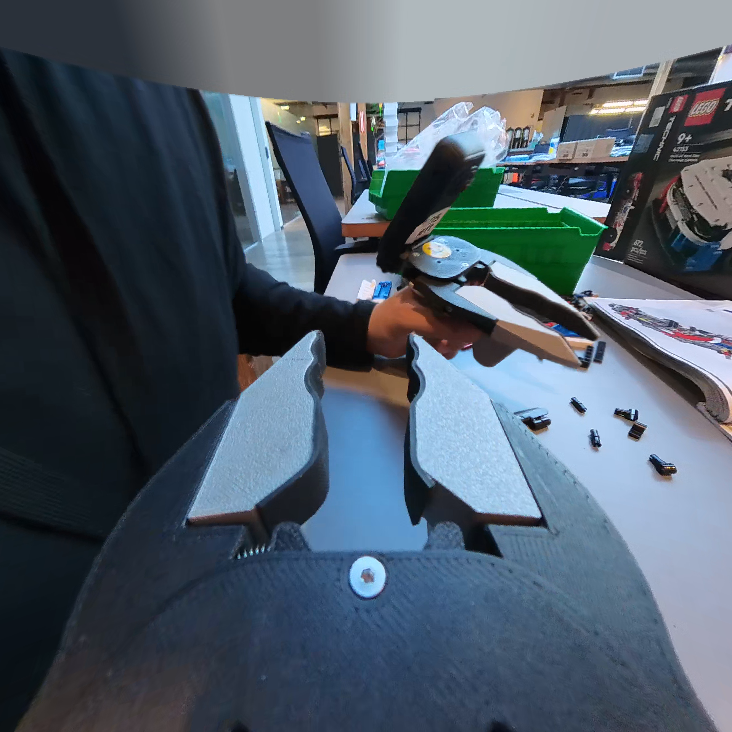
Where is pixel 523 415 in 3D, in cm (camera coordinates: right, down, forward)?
(13.5, 4.2, 26.3)

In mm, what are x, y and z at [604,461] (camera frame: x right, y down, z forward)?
(177, 71, 228)

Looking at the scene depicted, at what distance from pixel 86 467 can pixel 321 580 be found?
0.187 m

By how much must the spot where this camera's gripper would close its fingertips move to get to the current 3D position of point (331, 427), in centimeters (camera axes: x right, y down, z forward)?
(-3.1, 6.8, 12.1)

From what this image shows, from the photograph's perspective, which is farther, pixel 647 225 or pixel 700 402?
pixel 647 225

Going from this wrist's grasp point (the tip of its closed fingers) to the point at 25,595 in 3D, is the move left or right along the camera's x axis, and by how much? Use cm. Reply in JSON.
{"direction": "left", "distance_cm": 15.6}

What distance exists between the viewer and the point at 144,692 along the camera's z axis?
3.9 centimetres

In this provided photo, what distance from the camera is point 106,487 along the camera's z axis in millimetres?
177

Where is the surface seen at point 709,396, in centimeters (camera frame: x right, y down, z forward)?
(28.8, 2.5, 25.7)

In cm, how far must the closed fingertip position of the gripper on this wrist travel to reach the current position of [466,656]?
12.4

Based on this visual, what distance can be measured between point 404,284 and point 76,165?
441 mm

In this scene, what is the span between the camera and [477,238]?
1.519ft

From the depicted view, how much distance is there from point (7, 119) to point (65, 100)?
0.027 meters

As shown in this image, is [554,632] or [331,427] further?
[331,427]

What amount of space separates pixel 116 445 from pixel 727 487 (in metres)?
0.393

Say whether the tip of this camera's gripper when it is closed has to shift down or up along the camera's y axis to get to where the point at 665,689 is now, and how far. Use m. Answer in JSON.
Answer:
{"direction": "down", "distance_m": 0.058}

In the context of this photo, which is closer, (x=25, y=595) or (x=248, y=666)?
(x=248, y=666)

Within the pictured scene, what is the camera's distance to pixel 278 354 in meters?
0.368

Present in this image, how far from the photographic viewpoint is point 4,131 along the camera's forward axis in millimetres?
125

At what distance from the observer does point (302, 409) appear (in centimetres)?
9.0

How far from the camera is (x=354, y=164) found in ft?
14.109

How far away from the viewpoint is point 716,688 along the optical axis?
0.131 metres

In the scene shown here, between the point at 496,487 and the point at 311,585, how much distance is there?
0.044 meters

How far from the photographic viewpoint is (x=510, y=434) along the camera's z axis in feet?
0.269

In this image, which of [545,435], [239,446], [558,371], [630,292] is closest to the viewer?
[239,446]

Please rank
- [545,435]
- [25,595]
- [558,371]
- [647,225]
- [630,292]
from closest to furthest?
[25,595] → [545,435] → [558,371] → [630,292] → [647,225]

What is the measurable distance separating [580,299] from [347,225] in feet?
1.736
